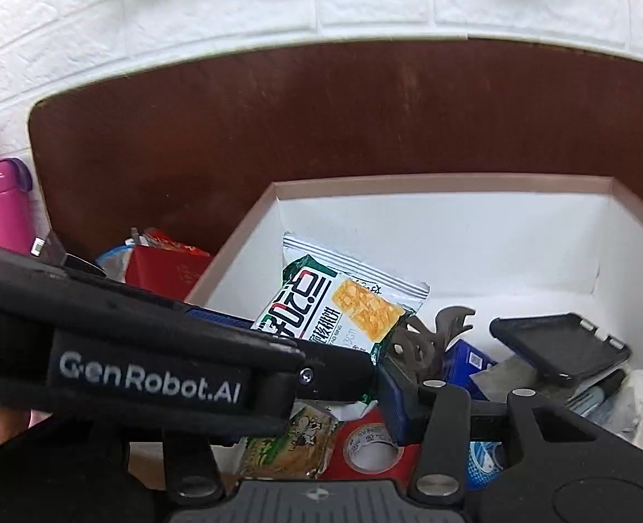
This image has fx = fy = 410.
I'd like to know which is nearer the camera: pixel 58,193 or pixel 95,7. Pixel 95,7 is closest.
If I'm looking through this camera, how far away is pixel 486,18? It's 29.6 centimetres away.
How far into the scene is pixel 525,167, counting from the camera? It's 31.5 centimetres away.
